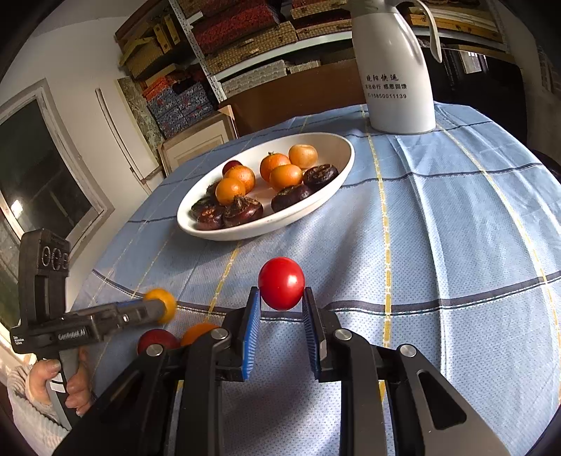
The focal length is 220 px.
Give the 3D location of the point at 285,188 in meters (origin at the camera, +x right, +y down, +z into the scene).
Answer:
(0.004, -0.055, 0.233)

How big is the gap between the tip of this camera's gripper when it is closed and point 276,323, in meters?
0.036

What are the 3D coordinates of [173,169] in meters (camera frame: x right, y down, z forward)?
(-0.773, -0.489, 1.343)

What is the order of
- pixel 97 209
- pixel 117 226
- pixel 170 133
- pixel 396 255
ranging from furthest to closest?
pixel 170 133 → pixel 117 226 → pixel 97 209 → pixel 396 255

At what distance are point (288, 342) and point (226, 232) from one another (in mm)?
110

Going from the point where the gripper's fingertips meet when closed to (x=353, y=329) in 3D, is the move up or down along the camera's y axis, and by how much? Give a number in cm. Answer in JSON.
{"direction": "down", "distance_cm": 2.2}

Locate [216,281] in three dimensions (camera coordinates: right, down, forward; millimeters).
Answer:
(-66, 44, 208)

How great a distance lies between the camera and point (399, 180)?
220 millimetres

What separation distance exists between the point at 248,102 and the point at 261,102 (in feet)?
0.256

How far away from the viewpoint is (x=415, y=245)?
0.510 ft

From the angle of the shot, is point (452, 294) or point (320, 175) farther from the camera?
point (320, 175)

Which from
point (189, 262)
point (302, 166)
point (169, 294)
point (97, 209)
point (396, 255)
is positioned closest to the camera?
point (396, 255)

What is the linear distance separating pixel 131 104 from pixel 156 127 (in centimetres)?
30.5

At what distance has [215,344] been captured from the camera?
0.234ft

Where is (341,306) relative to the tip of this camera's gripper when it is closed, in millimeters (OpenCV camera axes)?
(40, 10, 11)

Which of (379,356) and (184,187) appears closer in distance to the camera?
(379,356)

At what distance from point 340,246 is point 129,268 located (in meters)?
0.341

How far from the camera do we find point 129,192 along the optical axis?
1.158 metres

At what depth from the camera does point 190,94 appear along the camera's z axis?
1.107 m

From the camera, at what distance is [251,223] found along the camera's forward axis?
18.6 cm

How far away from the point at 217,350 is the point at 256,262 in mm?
139

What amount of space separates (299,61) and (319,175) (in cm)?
114.8

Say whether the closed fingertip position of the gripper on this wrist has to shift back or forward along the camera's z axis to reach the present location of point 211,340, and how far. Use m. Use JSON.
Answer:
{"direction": "back", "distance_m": 0.056}

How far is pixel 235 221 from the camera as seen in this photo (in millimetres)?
225

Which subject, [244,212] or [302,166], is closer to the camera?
[244,212]

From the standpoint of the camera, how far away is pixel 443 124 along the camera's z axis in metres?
0.289

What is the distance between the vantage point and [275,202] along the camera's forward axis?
0.734ft
